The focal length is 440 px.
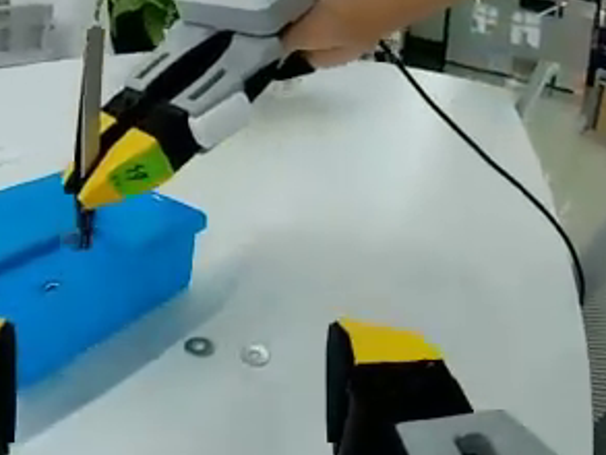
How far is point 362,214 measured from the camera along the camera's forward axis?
16.78 inches

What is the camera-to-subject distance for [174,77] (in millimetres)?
234

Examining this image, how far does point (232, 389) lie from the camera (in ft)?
0.70

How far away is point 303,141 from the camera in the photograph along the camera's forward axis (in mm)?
602

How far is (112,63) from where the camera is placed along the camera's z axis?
997 millimetres

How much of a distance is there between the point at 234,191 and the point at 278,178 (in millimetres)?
64

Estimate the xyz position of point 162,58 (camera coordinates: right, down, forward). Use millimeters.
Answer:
(-82, -100, 235)

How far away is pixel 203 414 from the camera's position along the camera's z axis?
0.20m

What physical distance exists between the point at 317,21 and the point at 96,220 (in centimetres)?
21.7

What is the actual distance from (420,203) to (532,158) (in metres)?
0.37

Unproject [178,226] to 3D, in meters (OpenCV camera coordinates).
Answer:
(-0.071, 0.000, 0.245)

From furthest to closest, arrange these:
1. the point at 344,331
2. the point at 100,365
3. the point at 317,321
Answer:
1. the point at 317,321
2. the point at 100,365
3. the point at 344,331

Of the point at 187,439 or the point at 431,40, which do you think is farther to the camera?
the point at 431,40

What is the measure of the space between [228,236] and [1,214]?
17.6cm

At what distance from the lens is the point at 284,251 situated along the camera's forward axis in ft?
1.13

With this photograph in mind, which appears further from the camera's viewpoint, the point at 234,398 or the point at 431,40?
the point at 431,40

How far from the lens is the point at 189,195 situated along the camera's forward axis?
1.316ft

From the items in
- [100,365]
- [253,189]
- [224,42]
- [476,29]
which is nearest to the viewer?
[100,365]

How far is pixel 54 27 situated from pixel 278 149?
2.94 m

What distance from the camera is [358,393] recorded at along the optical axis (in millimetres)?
91

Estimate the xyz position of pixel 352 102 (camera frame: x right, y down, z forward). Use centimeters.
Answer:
(11.3, -25.9, 90.8)

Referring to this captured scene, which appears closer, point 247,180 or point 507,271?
point 507,271

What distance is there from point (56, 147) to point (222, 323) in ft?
1.11
